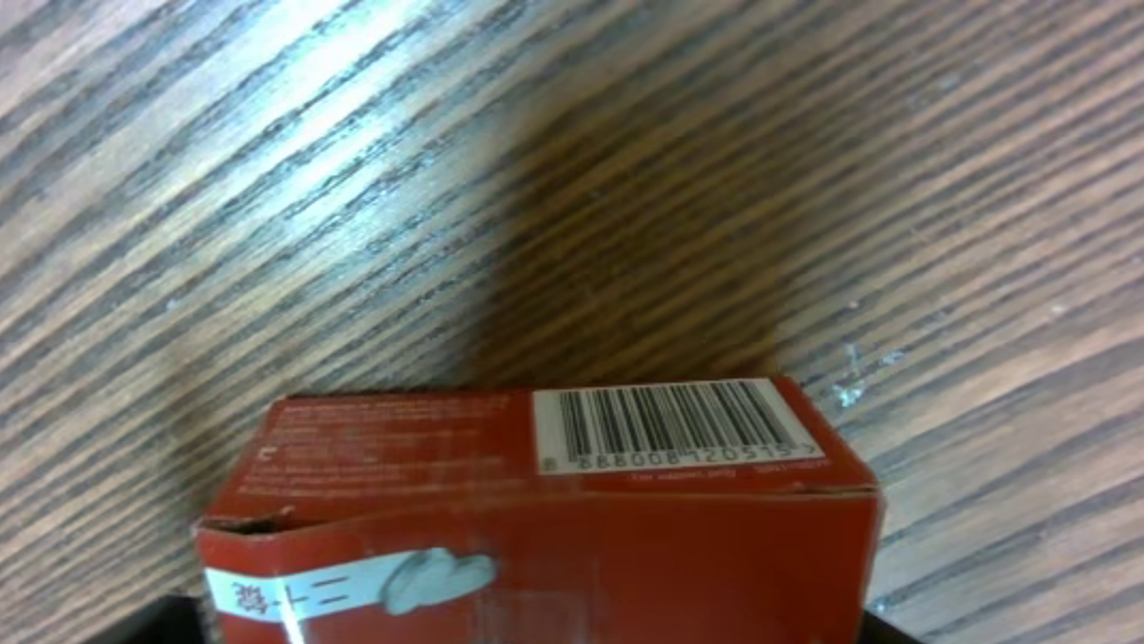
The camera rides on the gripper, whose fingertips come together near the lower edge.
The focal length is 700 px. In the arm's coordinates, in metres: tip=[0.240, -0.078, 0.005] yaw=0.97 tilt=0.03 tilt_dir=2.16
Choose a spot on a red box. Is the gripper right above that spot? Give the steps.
Red box: at (535, 576)
Going straight down, the gripper lands at: (492, 637)
Gap right in the image ≈ 0.004 m
Gap up in the image ≈ 0.024 m
Image right, in the arm's axes = (cos(yaw), sin(yaw)) = (cos(0.97), sin(0.97)) = (0.565, 0.825)
Image up, in the arm's axes = (-sin(yaw), cos(yaw)) = (-0.825, 0.565)
Move = gap right × image right + gap up × image up = 0.004 × (0.565, 0.825) + 0.024 × (-0.825, 0.565) = (-0.018, 0.017) m
Target = tip + move = (0.240, -0.078) + (-0.018, 0.017) = (0.222, -0.061) m
Length of the move = √((-0.018)² + 0.017²) = 0.025 m
Lined up (within 0.02 m)? 0.025 ≥ 0.02, so no
